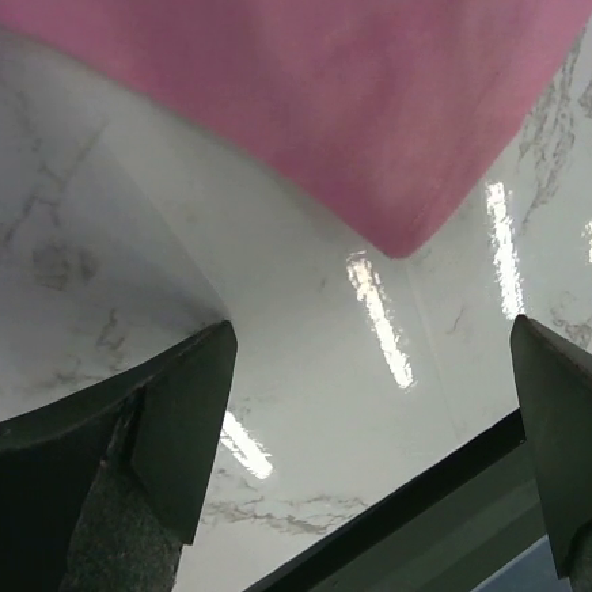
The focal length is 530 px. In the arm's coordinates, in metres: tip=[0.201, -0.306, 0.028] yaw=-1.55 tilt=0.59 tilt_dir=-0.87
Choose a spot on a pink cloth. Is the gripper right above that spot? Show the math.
Pink cloth: at (375, 68)
Where the gripper would land: (339, 299)
Offset right in the image ≈ 0.011 m
Offset up in the image ≈ 0.067 m
Image right, in the arm's axes = (cos(yaw), sin(yaw)) = (cos(-1.55), sin(-1.55)) = (0.021, -1.000)
Image up, in the arm's axes = (-sin(yaw), cos(yaw)) = (1.000, 0.021)
Move = offset right · image right + offset up · image up = 0.011 · (0.021, -1.000) + 0.067 · (1.000, 0.021) = (0.067, -0.010) m
Goal = tip + move = (0.201, -0.306) + (0.067, -0.010) = (0.268, -0.316) m
Length of the move = √(0.067² + (-0.010)²) = 0.068 m
Lined up (within 0.02 m)? 0.068 ≥ 0.02, so no
